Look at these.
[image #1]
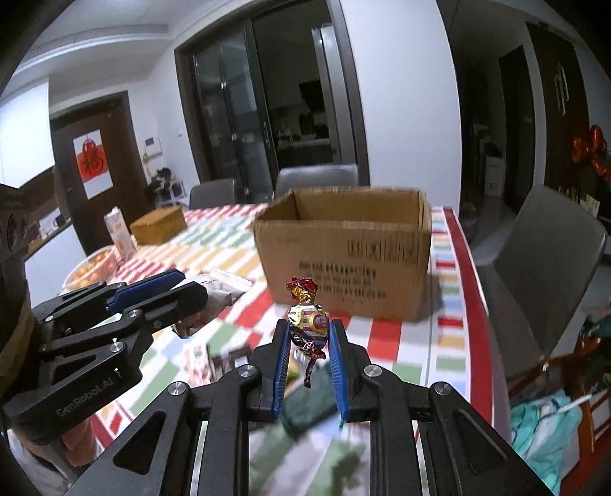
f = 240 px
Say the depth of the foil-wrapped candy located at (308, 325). about 11.8cm
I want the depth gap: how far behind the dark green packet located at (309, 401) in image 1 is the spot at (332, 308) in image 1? about 12.9cm
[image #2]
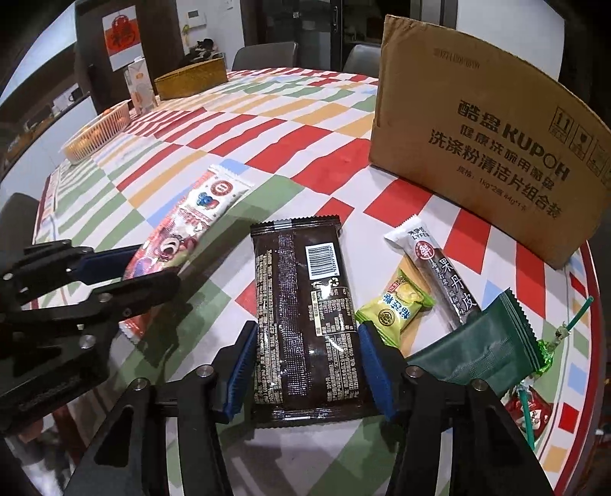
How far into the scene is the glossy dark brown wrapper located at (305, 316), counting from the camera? about 11.7cm
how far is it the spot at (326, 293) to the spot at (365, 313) about 2.5cm
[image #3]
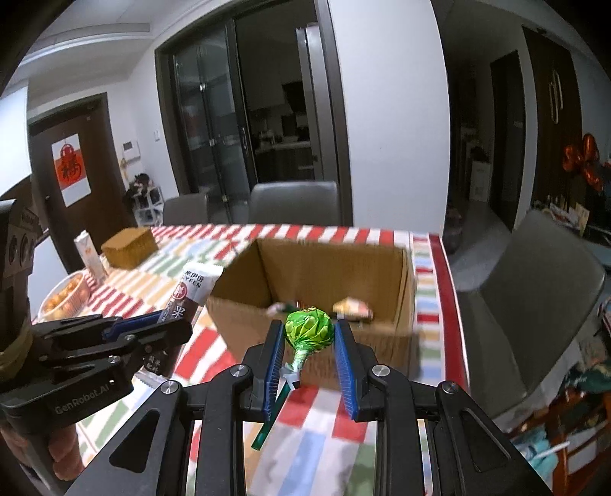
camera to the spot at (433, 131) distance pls about 101.4cm
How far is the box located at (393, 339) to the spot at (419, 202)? about 131.6cm
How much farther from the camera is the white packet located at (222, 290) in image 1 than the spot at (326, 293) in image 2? 2.2cm
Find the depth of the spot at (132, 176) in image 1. about 179.9cm
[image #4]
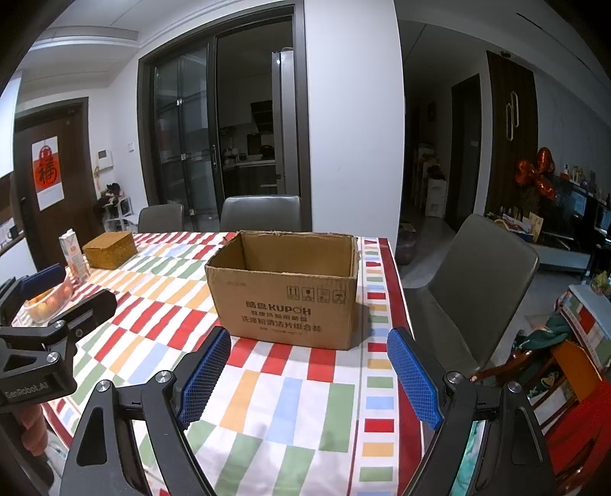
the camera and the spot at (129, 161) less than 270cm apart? yes
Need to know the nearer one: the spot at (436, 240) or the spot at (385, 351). the spot at (385, 351)
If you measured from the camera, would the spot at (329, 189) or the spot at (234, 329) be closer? the spot at (234, 329)
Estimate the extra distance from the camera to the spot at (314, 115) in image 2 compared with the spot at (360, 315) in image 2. about 17.6cm
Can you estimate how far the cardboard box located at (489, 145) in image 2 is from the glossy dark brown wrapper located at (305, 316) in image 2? about 17.9cm
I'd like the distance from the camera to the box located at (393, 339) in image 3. about 18.6cm
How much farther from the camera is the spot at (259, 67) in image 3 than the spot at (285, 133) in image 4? 123.8cm
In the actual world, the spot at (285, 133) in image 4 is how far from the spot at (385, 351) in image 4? about 160.6cm
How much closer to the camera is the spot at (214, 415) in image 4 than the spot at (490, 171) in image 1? 214.0cm
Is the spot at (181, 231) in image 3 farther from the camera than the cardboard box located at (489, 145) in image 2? yes
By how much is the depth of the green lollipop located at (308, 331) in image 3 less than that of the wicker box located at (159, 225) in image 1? 62.0cm
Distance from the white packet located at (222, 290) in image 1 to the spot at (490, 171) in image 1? about 369.0cm
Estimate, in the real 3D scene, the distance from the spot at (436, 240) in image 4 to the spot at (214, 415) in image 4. about 285.1cm
